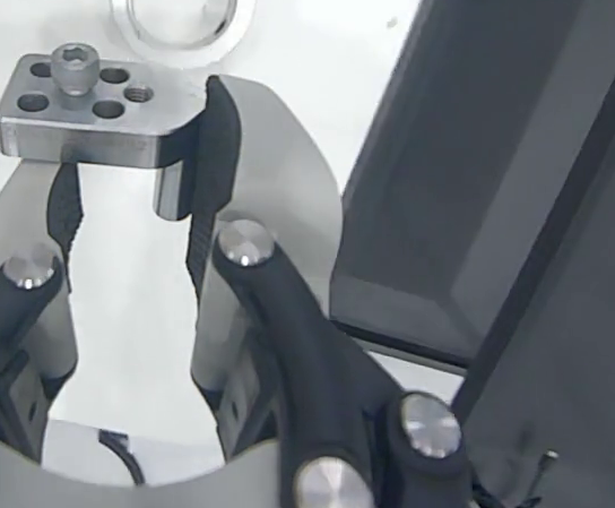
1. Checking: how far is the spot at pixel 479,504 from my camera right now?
0.625 metres.
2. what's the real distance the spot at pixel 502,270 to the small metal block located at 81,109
0.923 metres.
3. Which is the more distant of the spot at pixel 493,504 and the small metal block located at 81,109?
The spot at pixel 493,504.
